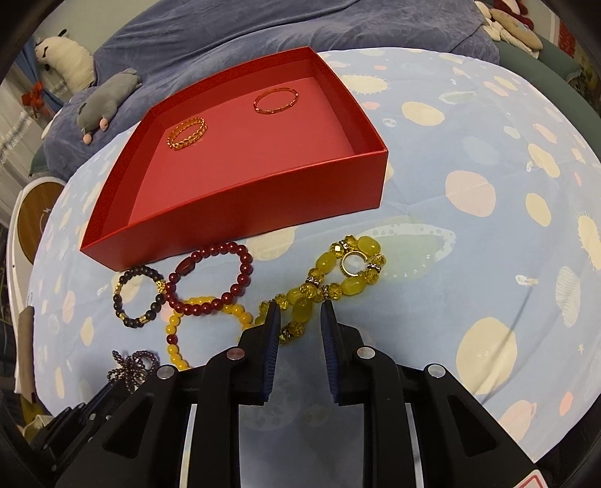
Can you tell how far the point at (126, 270) is from the camera, in mm? Just the number.
172
What depth would a depth sensor at the camera report for the point at (430, 278), in mm? Just the number.
121
How far does the camera sit from the point at (166, 199), in mm? Just the number.
197
Let me know the depth of the point at (222, 267). (Unit: mm) Just the number.
152
Depth ordering question: the point at (287, 58) in front of the point at (346, 189) relative to the camera? Return a boolean.
False
Let me check the distance from the point at (346, 189) to the point at (288, 171). (Unit: mm) Just the number.
36
Does the point at (288, 171) sit beyond the 50 mm mark from the camera? Return a boolean.
True
